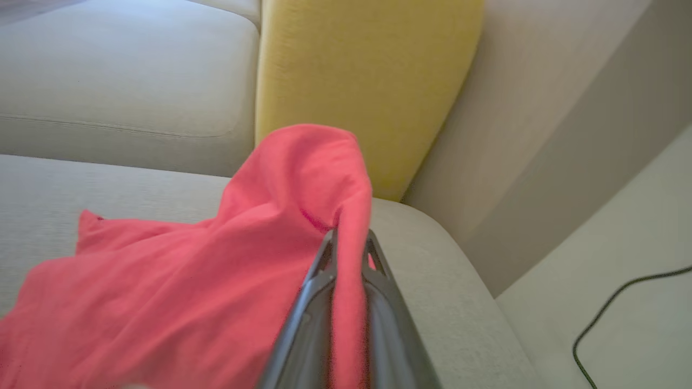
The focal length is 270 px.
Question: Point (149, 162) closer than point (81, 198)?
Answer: No

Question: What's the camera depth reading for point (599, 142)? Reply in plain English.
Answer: About 325 mm from the camera.

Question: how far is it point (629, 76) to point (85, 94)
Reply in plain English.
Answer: Around 726 mm.

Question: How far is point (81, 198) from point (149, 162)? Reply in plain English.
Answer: My estimate is 206 mm.

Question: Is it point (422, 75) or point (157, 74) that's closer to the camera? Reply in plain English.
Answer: Looks like point (422, 75).

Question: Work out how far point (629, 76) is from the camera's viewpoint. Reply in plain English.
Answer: The depth is 271 mm.

